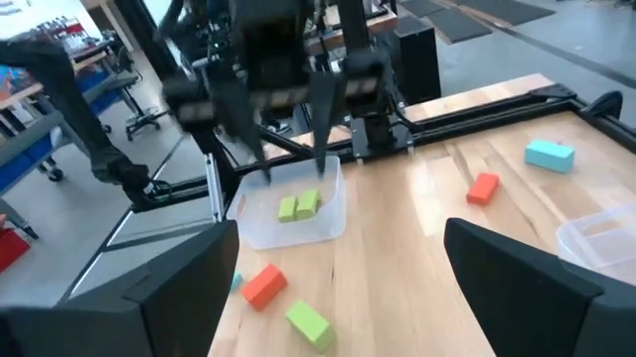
**The small lime green rectangular block at (305,318) closer than 81 cm to the fingertips?**
Yes

